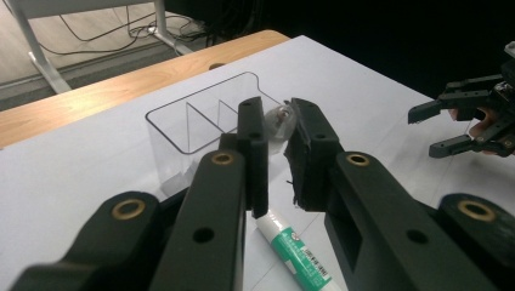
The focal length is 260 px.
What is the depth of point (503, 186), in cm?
37.1
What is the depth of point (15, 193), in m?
0.258
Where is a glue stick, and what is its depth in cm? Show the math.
Pixel: (313, 278)
Edges: (285, 264), (306, 248)
Apparent span = √((306 − 285)² + (264 − 248)²) = 26 px
Actual span ≈ 2.4 cm
Depth = focal length × actual span ÷ apparent span = 260 × 2.4 ÷ 26 = 24.0 cm
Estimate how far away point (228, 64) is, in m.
0.494
